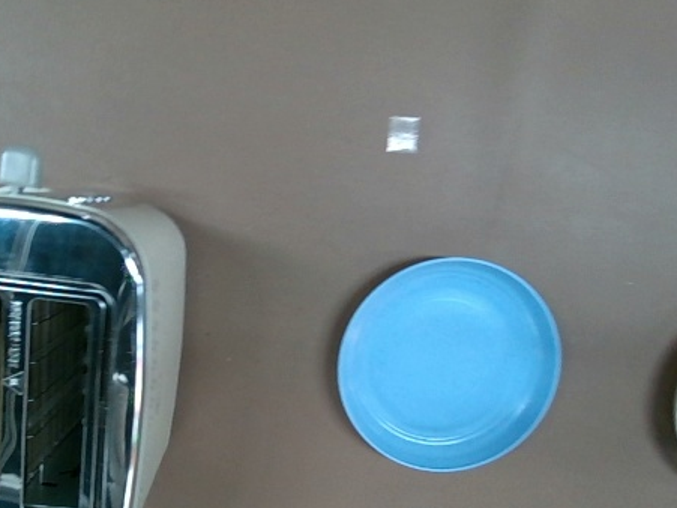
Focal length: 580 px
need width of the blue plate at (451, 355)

7.9 inches.

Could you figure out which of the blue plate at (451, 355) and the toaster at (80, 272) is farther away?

The blue plate.

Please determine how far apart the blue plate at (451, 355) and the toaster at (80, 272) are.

13.5 inches.

